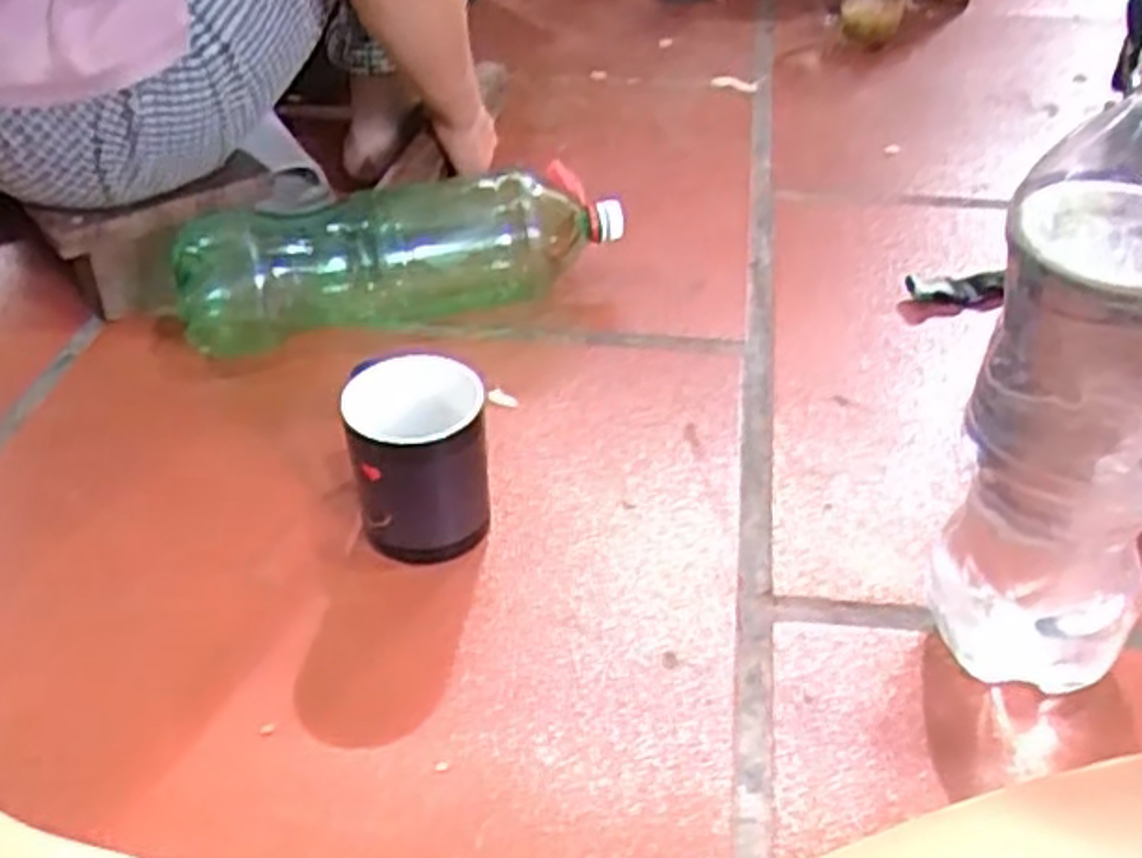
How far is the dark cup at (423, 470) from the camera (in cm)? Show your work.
Edge pixels: (417, 352), (417, 563)
True size ≈ 12.4 cm
Size in the image = 563 - 352 = 211 px
Focal length ≈ 1120 px
Distance = focal length · true size / size in the image = 1120 · 12.4 / 211 = 65.8 cm
